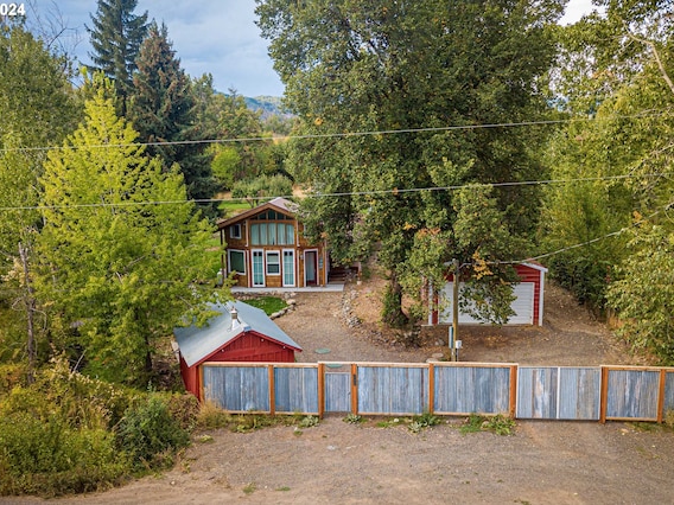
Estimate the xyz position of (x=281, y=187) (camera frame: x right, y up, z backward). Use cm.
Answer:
(-478, 562, -4640)

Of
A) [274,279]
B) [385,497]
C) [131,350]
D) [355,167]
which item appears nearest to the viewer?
[385,497]

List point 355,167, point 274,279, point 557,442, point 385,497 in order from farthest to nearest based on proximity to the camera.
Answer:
point 274,279 > point 355,167 > point 557,442 > point 385,497

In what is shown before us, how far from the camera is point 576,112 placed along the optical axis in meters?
14.4

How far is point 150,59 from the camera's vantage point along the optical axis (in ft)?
106

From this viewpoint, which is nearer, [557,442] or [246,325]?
[557,442]

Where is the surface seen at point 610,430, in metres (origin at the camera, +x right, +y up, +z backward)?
(5.87, -3.83, -11.26)

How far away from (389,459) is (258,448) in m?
2.70

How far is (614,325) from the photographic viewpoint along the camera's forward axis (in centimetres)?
1943

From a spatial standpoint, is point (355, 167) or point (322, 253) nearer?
point (355, 167)

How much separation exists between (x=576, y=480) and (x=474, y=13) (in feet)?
45.4

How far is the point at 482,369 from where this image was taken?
38.8 feet

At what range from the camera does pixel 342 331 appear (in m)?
20.0

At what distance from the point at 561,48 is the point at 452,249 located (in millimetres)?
6911

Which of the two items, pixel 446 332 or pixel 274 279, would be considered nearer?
pixel 446 332

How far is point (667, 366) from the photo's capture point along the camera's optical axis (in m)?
12.1

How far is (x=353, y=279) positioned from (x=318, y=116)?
40.4ft

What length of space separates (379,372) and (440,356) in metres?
5.84

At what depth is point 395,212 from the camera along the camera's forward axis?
17018mm

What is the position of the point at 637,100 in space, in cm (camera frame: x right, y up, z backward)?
(797, 404, -1388)

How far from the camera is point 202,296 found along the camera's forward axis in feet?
48.6

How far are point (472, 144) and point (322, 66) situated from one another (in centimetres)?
533

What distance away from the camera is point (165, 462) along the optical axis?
1022cm
